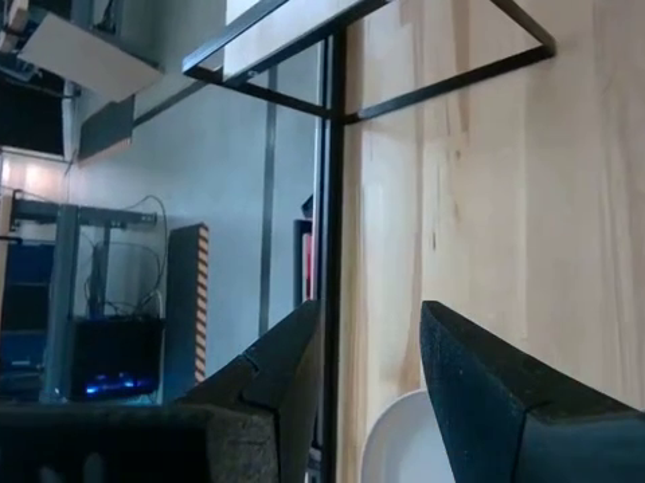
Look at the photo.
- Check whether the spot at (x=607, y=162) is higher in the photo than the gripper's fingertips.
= yes
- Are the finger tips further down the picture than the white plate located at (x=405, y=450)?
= no
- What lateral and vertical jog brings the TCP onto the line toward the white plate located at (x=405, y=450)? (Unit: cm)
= 4.6 to the right; 23.2 down
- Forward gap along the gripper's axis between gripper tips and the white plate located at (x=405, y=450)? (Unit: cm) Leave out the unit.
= 18.8
